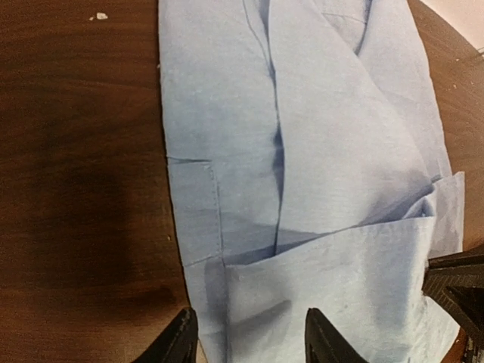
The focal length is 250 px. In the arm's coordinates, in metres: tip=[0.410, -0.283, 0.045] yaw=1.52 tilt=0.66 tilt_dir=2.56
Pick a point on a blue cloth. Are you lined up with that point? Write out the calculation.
Blue cloth: at (316, 192)
Spot straight below the gripper: (240, 310)
Gap right in the image ≈ 0.042 m
Gap up in the image ≈ 0.055 m
Image right, in the arm's axes = (cos(yaw), sin(yaw)) = (cos(1.52), sin(1.52)) = (0.051, 0.999)
Image up, in the arm's axes = (-sin(yaw), cos(yaw)) = (-0.999, 0.051)
Move = gap right × image right + gap up × image up = 0.042 × (0.051, 0.999) + 0.055 × (-0.999, 0.051) = (-0.053, 0.045) m
New position = tip + move = (0.410, -0.283) + (-0.053, 0.045) = (0.357, -0.238) m
Distance to move = √((-0.053)² + 0.045²) = 0.070 m
Lined up (within 0.02 m)? 0.070 ≥ 0.02, so no
